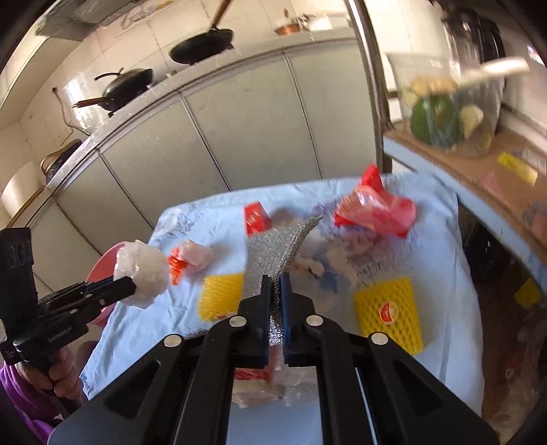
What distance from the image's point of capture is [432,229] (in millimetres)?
196

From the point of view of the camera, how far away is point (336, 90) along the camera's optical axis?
69.4 cm

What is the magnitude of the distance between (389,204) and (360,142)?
81.3 centimetres

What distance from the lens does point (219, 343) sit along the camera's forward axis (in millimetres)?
64

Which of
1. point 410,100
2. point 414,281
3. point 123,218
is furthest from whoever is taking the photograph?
point 123,218

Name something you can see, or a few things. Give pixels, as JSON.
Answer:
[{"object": "floppy silver mesh cloth", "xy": [274, 253]}]

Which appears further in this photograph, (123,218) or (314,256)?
(123,218)

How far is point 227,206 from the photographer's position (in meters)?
0.358

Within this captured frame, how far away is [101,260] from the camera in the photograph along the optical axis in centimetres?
40.7

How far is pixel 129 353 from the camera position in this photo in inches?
8.16

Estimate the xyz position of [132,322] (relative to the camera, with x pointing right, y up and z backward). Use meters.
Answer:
(-0.221, -0.151, -0.248)

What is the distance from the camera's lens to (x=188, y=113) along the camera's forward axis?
615 mm

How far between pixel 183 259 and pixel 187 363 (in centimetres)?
21.8

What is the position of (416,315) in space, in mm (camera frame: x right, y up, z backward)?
(124, -78, -140)

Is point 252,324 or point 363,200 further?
point 363,200

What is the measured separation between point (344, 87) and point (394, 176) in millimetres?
659

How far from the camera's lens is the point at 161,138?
2.079 ft

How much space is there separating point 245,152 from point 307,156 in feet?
0.870
